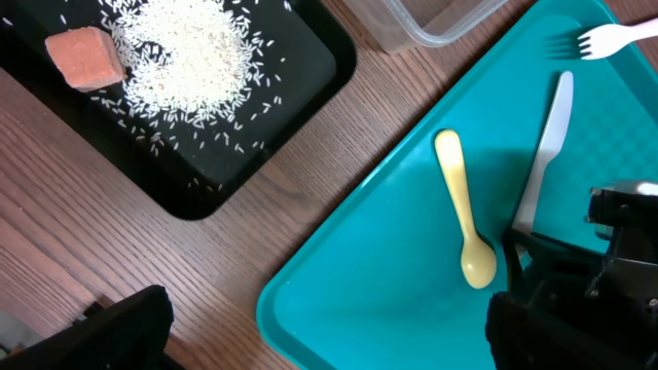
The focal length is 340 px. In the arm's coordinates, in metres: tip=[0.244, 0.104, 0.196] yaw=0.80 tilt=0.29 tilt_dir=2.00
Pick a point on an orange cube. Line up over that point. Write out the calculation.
Orange cube: at (80, 47)
Going straight down, the gripper lands at: (304, 181)
Offset right in the image ~ -0.158 m
Offset up in the image ~ 0.102 m
Image right, in the arm's axes = (cos(yaw), sin(yaw)) = (cos(0.80), sin(0.80)) = (0.697, 0.717)
Image up, in the arm's axes = (-sin(yaw), cos(yaw)) = (-0.717, 0.697)
Move = offset right * image right + offset up * image up = -0.158 * (0.697, 0.717) + 0.102 * (-0.717, 0.697) = (-0.183, -0.042) m
Target = tip + move = (0.244, 0.104) + (-0.183, -0.042) = (0.061, 0.062) m
Distance to move = sqrt((-0.183)**2 + (-0.042)**2) = 0.188 m
Already lined up (within 0.02 m)? 0.188 >= 0.02, so no
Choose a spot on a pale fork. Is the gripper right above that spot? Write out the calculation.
Pale fork: at (609, 37)
Going straight down, the gripper lands at: (304, 181)
Offset right in the image ~ 0.249 m
Offset up in the image ~ 0.123 m
Image right, in the arm's axes = (cos(yaw), sin(yaw)) = (cos(0.80), sin(0.80)) = (0.697, 0.717)
Image up, in the arm's axes = (-sin(yaw), cos(yaw)) = (-0.717, 0.697)
Move = offset right * image right + offset up * image up = 0.249 * (0.697, 0.717) + 0.123 * (-0.717, 0.697) = (0.085, 0.264) m
Target = tip + move = (0.244, 0.104) + (0.085, 0.264) = (0.329, 0.368) m
Distance to move = sqrt(0.085**2 + 0.264**2) = 0.277 m
Lined up (within 0.02 m)? 0.277 >= 0.02, so no
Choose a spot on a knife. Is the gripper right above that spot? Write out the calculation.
Knife: at (553, 135)
Going straight down, the gripper lands at: (304, 181)
Offset right in the image ~ 0.228 m
Offset up in the image ~ 0.043 m
Image right, in the arm's axes = (cos(yaw), sin(yaw)) = (cos(0.80), sin(0.80)) = (0.697, 0.717)
Image up, in the arm's axes = (-sin(yaw), cos(yaw)) = (-0.717, 0.697)
Move = offset right * image right + offset up * image up = 0.228 * (0.697, 0.717) + 0.043 * (-0.717, 0.697) = (0.128, 0.193) m
Target = tip + move = (0.244, 0.104) + (0.128, 0.193) = (0.372, 0.297) m
Distance to move = sqrt(0.128**2 + 0.193**2) = 0.232 m
Lined up (within 0.02 m)? 0.232 >= 0.02, so no
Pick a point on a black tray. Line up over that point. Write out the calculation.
Black tray: at (314, 44)
Going straight down, the gripper lands at: (304, 181)
Offset right in the image ~ 0.008 m
Offset up in the image ~ 0.114 m
Image right, in the arm's axes = (cos(yaw), sin(yaw)) = (cos(0.80), sin(0.80)) = (0.697, 0.717)
Image up, in the arm's axes = (-sin(yaw), cos(yaw)) = (-0.717, 0.697)
Move = offset right * image right + offset up * image up = 0.008 * (0.697, 0.717) + 0.114 * (-0.717, 0.697) = (-0.076, 0.085) m
Target = tip + move = (0.244, 0.104) + (-0.076, 0.085) = (0.168, 0.189) m
Distance to move = sqrt((-0.076)**2 + 0.085**2) = 0.114 m
Already lined up (within 0.02 m)? 0.114 >= 0.02, so no
